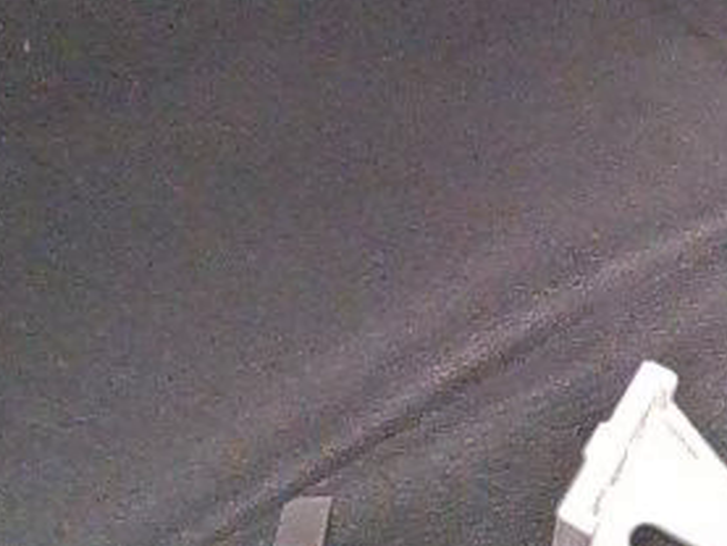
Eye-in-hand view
Q1. I need to know if the surface at <654, 140> is closer than 0.5 m to the camera.
A) Yes
B) No
A1. A

Q2. I need to know if the surface at <604, 11> is closer than 0.5 m to the camera.
A) No
B) Yes
A2. B

Q3. I need to know if the surface at <499, 339> is closer than 0.48 m to the camera.
A) No
B) Yes
A3. B

Q4. I need to know if the surface at <400, 38> is closer than 0.2 m to the camera.
A) Yes
B) No
A4. B

Q5. I need to know if the surface at <103, 282> is closer than 0.6 m to the camera.
A) No
B) Yes
A5. B

Q6. I need to know if the surface at <717, 384> is closer than 0.1 m to the camera.
A) Yes
B) No
A6. B

Q7. Guess how far the surface at <234, 253> is from the lens.
A) 0.26 m
B) 0.48 m
A7. A

